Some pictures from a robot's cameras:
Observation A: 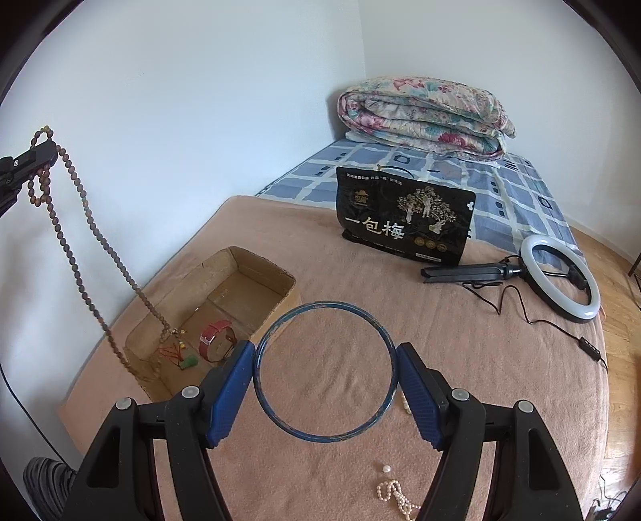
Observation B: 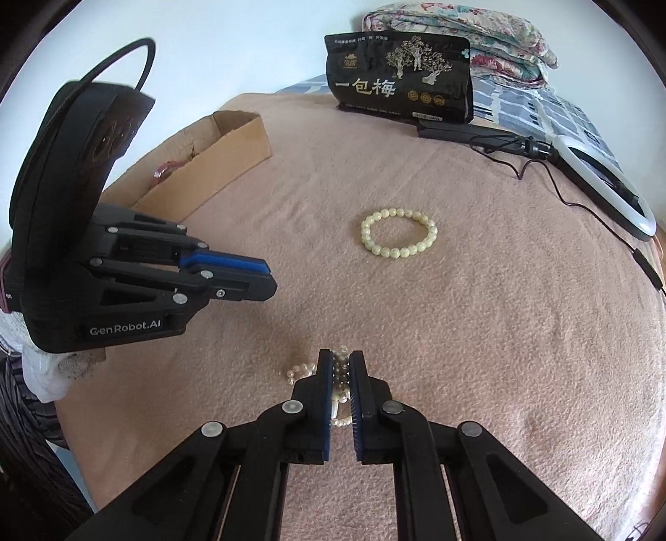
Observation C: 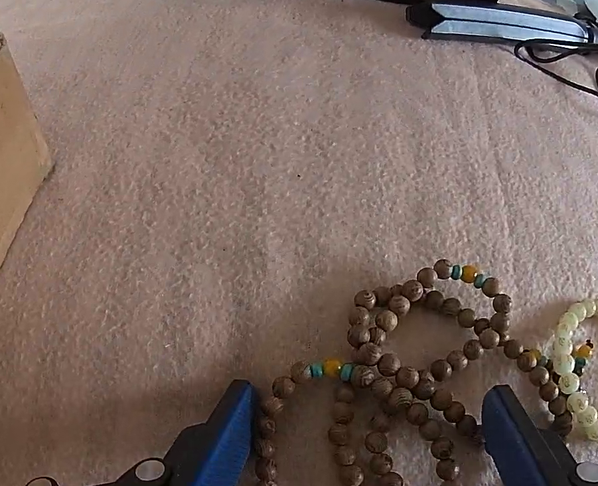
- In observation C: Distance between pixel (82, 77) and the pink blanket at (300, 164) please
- They're about 12.7 centimeters apart.
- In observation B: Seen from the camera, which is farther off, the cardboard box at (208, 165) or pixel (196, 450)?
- My answer is the cardboard box at (208, 165).
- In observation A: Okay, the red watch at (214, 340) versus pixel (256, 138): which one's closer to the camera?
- the red watch at (214, 340)
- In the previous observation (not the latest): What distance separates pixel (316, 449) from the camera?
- It's 5.8 centimeters away.
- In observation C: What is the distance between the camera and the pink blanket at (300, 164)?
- It's roughly 15.6 centimeters from the lens.
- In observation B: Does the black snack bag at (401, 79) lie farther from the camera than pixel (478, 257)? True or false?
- True
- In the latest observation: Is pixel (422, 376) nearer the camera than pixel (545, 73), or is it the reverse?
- Pixel (422, 376) is nearer the lens.
